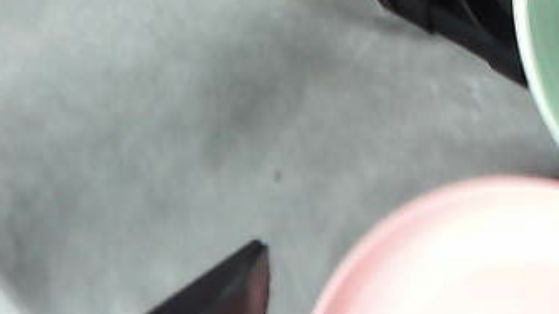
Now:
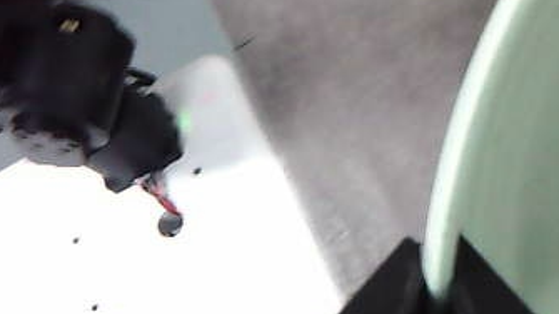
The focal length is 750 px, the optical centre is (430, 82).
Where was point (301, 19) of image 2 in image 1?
[30, 176]
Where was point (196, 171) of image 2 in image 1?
out of view
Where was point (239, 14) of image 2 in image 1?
out of view
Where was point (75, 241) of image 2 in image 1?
out of view
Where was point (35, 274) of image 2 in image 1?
out of view
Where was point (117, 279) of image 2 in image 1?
out of view
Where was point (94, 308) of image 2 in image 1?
out of view
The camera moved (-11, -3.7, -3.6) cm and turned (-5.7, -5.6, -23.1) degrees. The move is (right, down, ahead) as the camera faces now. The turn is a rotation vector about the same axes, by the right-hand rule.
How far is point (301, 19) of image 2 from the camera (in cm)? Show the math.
Match in image 1: (30, 176)
Lens distortion: small
Without the rotation = (30, 176) rotated by (5.7, 5.6, 23.1) degrees = (127, -43)
Disparity in x = 127 - 301 = -174 px
Pixels from centre = 127 - 430 = -303 px
Depth = (focal length * move right - pixels from centre * move ahead) / disparity = (750 * (-11) - (-303) * (-3.6)) / (-174) = (-8250 - 1090.8) / (-174) = -9340.8 / (-174) = 53.7 cm
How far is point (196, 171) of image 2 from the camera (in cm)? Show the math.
Match in image 1: out of view, so can't triangulate
Estimated depth ~ 50.9 cm
